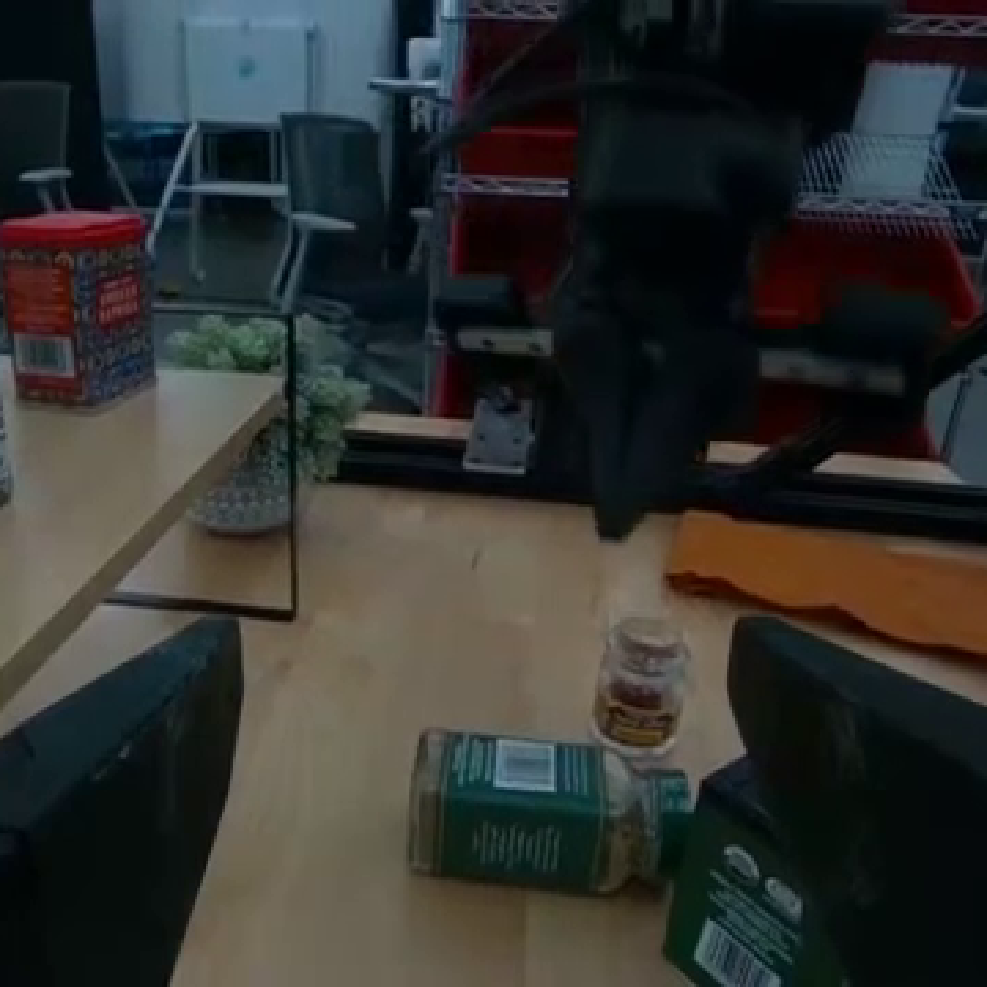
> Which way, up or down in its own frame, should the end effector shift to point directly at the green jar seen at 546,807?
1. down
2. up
1.
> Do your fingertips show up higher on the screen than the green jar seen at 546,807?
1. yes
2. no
1.
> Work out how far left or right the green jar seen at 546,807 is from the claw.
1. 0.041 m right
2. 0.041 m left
1.
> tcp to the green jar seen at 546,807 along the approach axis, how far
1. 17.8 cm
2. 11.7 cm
1.
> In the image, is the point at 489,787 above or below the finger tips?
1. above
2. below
2.
